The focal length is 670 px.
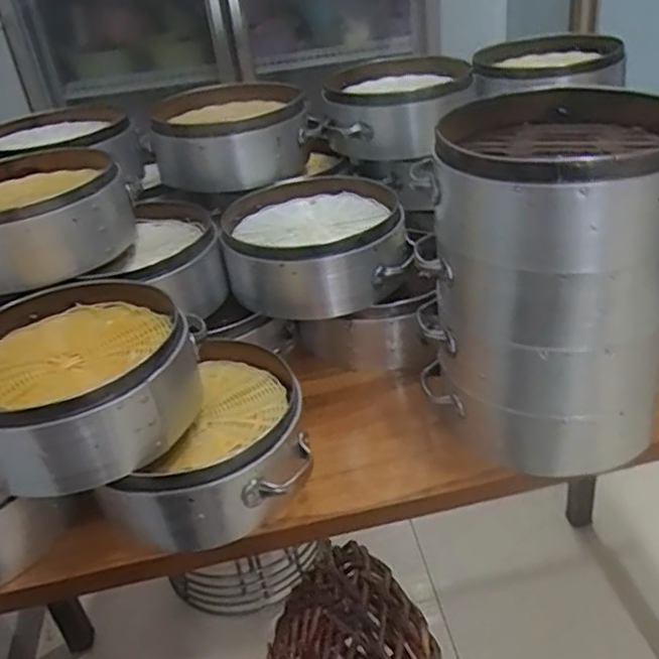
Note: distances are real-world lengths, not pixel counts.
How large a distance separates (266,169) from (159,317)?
0.289 meters

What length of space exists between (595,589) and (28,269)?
1124 mm

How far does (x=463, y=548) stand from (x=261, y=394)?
2.891ft

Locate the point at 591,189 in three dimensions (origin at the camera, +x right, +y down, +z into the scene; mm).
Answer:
(169, -90, 435)

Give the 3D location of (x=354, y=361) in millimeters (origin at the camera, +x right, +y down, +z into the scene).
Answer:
(26, 33, 701)

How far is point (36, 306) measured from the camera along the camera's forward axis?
587mm

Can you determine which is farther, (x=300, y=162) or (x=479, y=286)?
(x=300, y=162)

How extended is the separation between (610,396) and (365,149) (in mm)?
452

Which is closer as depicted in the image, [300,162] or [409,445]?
[409,445]

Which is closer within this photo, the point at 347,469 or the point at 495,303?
the point at 495,303

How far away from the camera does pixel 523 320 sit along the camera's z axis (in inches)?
20.37

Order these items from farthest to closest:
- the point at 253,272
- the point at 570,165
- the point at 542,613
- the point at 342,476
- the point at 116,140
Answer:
the point at 542,613 > the point at 116,140 > the point at 253,272 > the point at 342,476 > the point at 570,165

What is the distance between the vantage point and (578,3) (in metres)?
1.675

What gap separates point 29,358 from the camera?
538 mm

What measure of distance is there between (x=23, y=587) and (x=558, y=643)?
0.988 m

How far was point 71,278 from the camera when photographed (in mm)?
613

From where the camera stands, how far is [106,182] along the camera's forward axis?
0.627 meters

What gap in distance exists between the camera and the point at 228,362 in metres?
0.640

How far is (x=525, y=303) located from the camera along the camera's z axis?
0.510m

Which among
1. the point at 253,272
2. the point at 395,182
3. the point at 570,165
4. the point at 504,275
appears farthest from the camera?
the point at 395,182

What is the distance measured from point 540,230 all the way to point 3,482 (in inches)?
16.50

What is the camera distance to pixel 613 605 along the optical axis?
121.0cm

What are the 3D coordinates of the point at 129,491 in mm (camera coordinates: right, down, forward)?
(-148, 119, 497)
